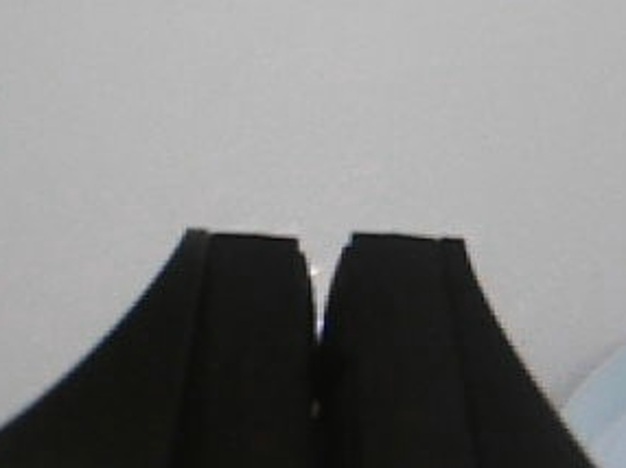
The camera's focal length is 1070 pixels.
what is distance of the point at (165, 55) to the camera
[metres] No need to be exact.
0.56
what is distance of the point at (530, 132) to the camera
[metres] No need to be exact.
0.48
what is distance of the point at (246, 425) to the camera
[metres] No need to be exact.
0.09
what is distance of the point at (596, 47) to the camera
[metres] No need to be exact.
0.51
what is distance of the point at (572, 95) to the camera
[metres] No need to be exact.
0.49
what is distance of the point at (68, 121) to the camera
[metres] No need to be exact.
0.54
